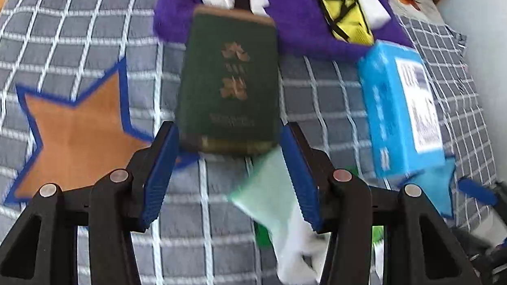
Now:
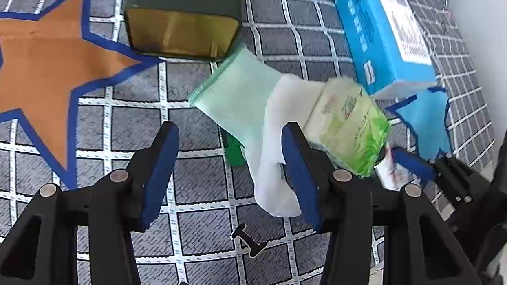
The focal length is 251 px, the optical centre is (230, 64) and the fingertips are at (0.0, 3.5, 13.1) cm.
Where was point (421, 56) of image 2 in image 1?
[434, 142]
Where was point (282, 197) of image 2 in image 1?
[299, 274]
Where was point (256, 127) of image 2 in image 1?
[283, 220]
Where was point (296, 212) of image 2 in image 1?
[308, 281]
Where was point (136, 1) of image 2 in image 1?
[185, 124]
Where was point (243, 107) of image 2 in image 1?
[274, 203]
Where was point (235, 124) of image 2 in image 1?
[266, 218]
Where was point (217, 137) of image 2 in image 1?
[249, 225]
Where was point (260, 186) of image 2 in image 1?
[282, 265]
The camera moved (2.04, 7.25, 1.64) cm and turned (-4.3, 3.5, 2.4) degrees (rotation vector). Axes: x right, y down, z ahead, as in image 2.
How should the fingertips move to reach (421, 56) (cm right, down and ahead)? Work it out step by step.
Match in image 1: (434, 142)
Lens distortion: too large to triangulate
Depth: about 21.2 cm
Right of the camera: about 20.5 cm
Down from the camera: about -0.8 cm
Offset = (right, down, depth) - fingertips = (20.5, -0.8, 21.2) - (0.0, 3.5, 13.1) = (20.5, -4.3, 8.1) cm
Between the fingers? no
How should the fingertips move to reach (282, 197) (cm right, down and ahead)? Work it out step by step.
Match in image 1: (299, 274)
Lens distortion: too large to triangulate
Depth: about 14.9 cm
Right of the camera: about 3.5 cm
Down from the camera: about 8.9 cm
Offset = (right, down, depth) - fingertips = (3.5, 8.9, 14.9) - (0.0, 3.5, 13.1) = (3.5, 5.4, 1.8) cm
Between the fingers? no
